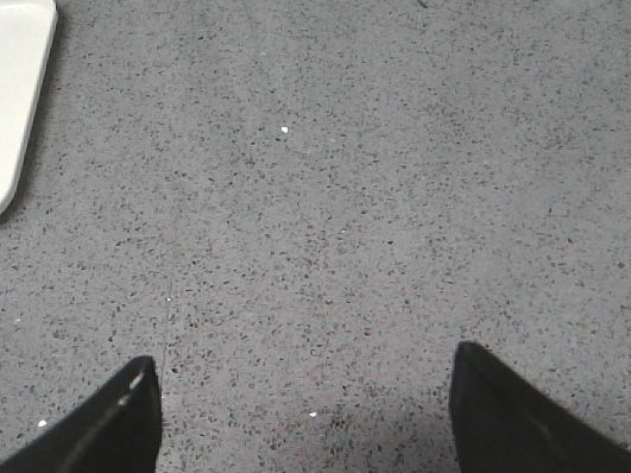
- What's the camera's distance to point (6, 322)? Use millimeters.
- 300 millimeters
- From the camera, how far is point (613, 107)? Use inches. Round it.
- 15 inches
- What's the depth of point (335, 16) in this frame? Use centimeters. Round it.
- 43 centimeters
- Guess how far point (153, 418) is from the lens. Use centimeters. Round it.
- 11 centimeters
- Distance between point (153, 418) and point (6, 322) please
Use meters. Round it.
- 0.23 meters
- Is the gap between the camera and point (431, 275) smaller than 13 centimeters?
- no
